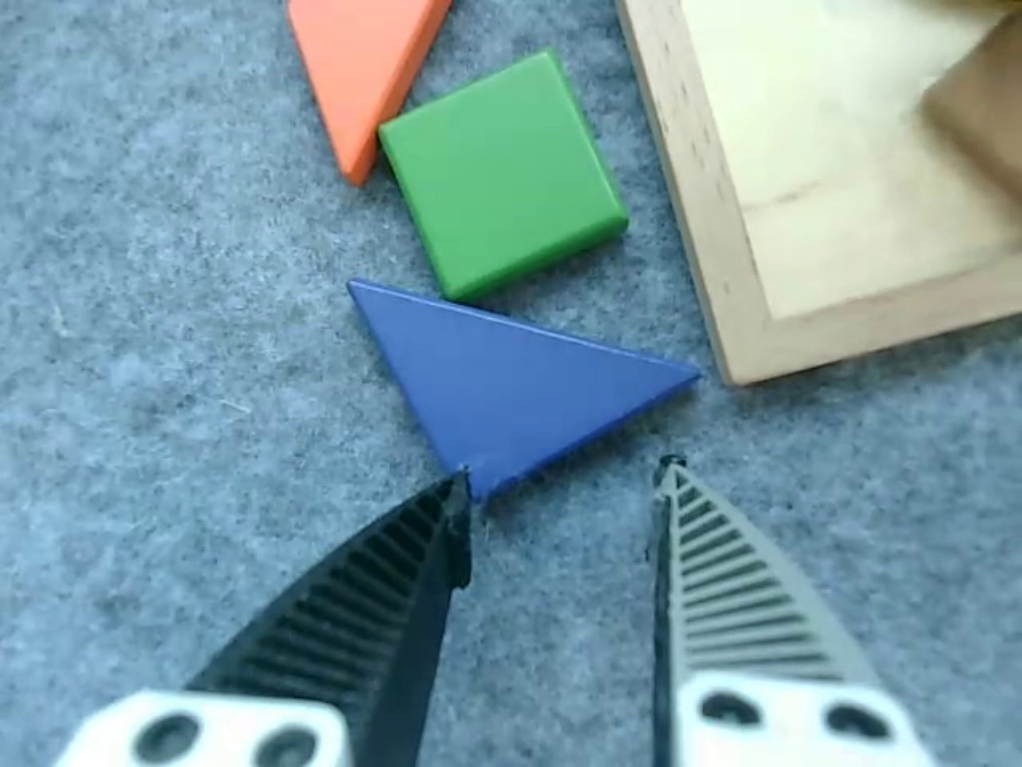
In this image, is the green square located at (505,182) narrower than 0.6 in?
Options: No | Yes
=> No
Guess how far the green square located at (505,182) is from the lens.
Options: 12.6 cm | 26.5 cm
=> 12.6 cm
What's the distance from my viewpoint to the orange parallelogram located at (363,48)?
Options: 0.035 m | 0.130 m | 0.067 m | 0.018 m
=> 0.130 m
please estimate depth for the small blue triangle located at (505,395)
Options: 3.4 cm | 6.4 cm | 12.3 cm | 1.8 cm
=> 12.3 cm
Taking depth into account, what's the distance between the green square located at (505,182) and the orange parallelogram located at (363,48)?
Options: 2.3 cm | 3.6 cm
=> 3.6 cm
